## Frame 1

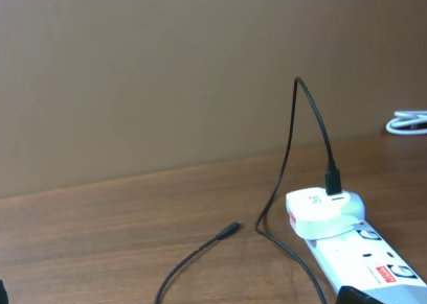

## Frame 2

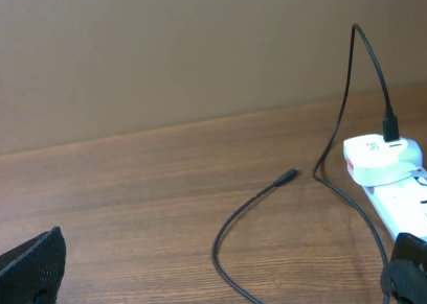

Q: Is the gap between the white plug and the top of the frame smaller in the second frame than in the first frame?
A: yes
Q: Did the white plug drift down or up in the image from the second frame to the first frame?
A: down
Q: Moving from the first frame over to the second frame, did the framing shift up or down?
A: down
